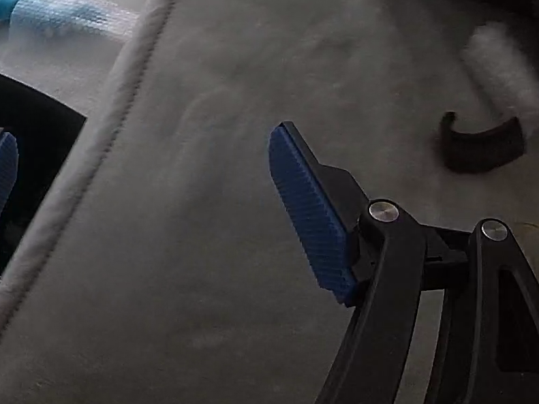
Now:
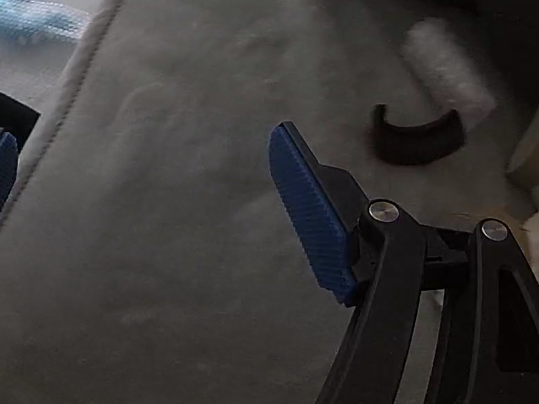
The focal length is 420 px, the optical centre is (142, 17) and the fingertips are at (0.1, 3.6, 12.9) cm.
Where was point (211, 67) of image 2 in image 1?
[278, 70]
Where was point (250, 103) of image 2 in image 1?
[319, 110]
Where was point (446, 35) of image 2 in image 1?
[507, 39]
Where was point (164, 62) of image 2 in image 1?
[227, 65]
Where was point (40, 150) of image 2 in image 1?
[96, 160]
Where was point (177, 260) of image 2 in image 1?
[252, 279]
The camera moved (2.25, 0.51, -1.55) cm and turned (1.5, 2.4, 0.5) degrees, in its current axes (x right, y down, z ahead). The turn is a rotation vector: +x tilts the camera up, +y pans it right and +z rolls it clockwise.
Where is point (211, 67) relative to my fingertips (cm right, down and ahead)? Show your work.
Match in image 1: (278, 70)
Lens distortion: too large to triangulate
Depth by eye ≈ 21.4 cm
Right of the camera = (x − centre x) × depth ÷ focal length = (211 − 142) × 21.4 ÷ 420 = 3.5 cm
Down from the camera = (y − centre y) × depth ÷ focal length = (67 − 17) × 21.4 ÷ 420 = 2.5 cm
Offset = (right, down, depth) − fingertips = (3.5, 2.5, 21.4) − (0.1, 3.6, 12.9) = (3.4, -1.1, 8.5) cm
Between the fingers? no
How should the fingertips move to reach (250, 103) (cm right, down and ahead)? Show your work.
Match in image 1: (319, 110)
Lens distortion: too large to triangulate
Depth by eye ≈ 19.4 cm
Right of the camera ≈ 5.2 cm
Down from the camera ≈ 4.1 cm
Offset = (right, down, depth) − fingertips = (5.2, 4.1, 19.4) − (0.1, 3.6, 12.9) = (5.1, 0.5, 6.5) cm
Between the fingers? no
